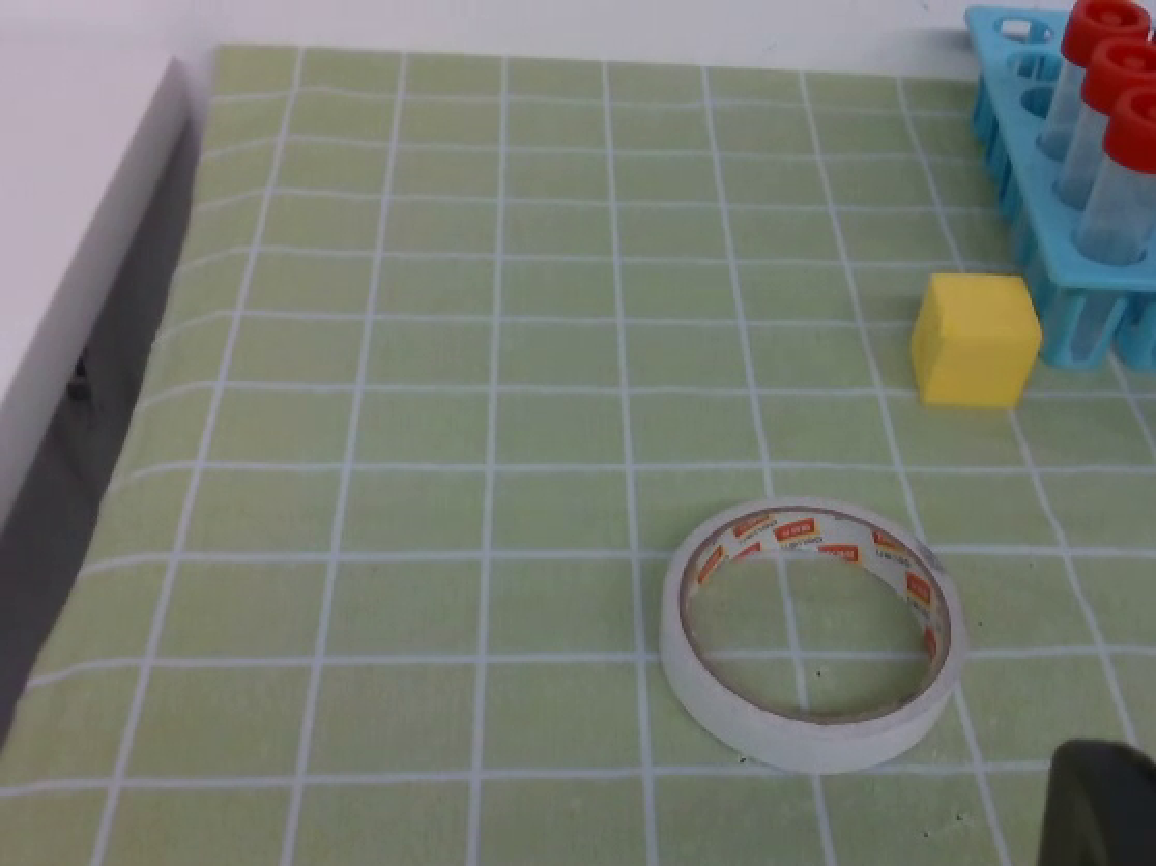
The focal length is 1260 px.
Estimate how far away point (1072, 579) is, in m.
0.434
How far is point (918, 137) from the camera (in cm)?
62.9
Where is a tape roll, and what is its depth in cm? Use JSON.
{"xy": [794, 740], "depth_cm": 36.6}
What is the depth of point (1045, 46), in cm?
58.2
